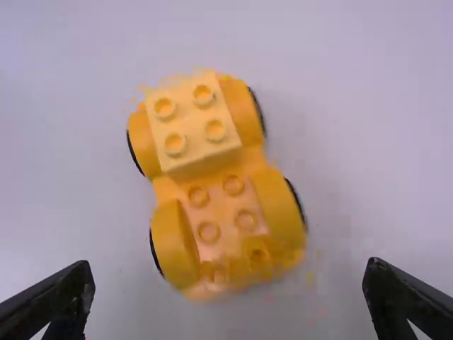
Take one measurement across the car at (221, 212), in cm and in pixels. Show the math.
Physical size ~ 8.7 cm
Endpoints: (182, 77), (244, 288)
Apparent size = sqrt((244 - 182)**2 + (288 - 77)**2) = 220 px
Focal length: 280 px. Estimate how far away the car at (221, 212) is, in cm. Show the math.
Depth = focal length * physical size / apparent size = 280 * 8.7 / 220 = 11.1 cm
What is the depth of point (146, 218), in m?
0.137
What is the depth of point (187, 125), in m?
0.106
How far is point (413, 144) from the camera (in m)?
0.135
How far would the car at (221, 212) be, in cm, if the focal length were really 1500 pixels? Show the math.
Depth = focal length * physical size / apparent size = 1500 * 8.7 / 220 = 59.3 cm
